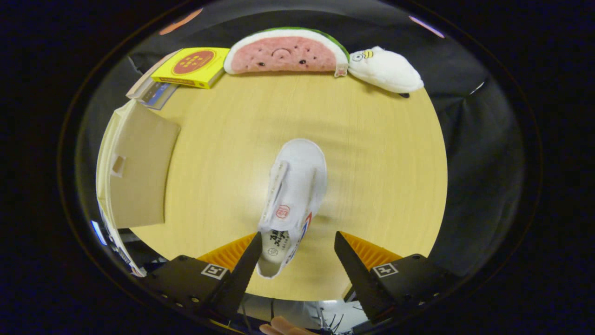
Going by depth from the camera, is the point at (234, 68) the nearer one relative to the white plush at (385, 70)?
no
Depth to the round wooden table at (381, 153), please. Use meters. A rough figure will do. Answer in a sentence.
The distance from the camera to the round wooden table at (381, 153) is 0.26 m.
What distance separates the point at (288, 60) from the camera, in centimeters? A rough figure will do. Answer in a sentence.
Looking through the camera, the point at (288, 60) is about 23 cm away.
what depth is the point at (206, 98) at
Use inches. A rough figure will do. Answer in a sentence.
The point at (206, 98) is at a depth of 11 in.
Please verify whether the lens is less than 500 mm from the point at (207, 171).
yes
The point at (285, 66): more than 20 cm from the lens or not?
yes
